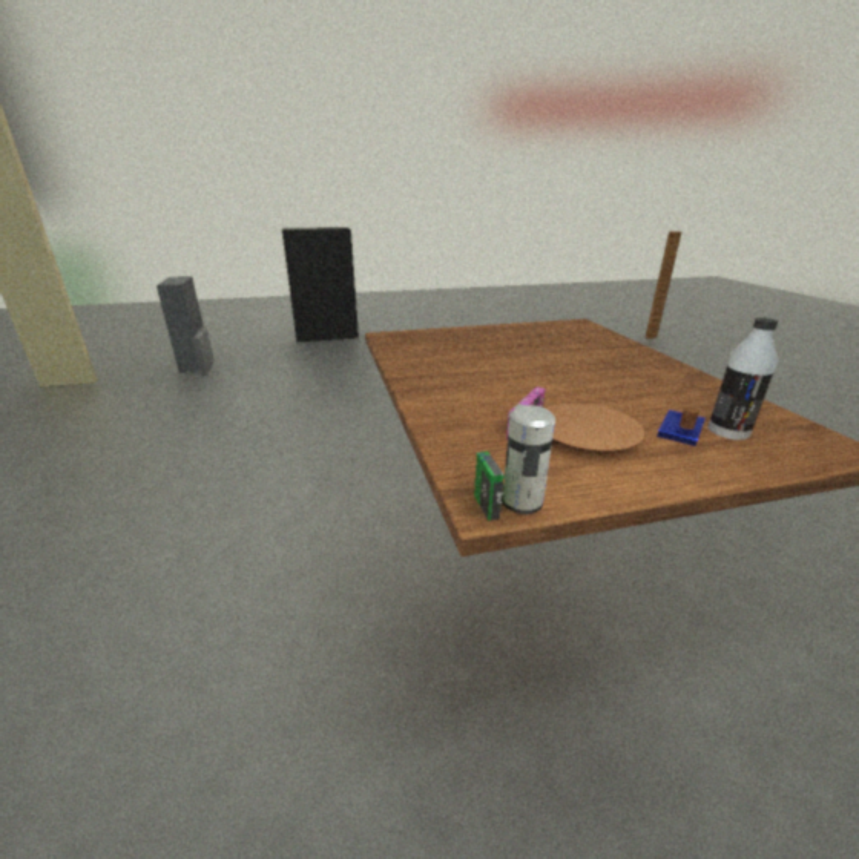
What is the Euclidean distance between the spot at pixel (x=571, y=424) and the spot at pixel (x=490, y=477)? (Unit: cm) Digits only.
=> 32.5
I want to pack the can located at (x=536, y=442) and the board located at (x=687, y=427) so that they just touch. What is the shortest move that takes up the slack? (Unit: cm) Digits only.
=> 29.7
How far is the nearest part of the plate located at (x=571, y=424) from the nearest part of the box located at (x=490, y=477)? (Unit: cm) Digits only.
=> 17.2
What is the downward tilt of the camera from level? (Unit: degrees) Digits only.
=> 28
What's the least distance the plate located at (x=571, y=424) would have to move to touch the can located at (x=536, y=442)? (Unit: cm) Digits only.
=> 13.1
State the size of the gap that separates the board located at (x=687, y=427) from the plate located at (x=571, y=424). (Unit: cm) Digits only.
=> 3.1
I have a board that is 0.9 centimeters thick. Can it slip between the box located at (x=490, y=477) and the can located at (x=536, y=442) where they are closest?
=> yes
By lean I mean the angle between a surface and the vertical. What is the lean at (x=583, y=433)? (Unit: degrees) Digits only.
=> 90
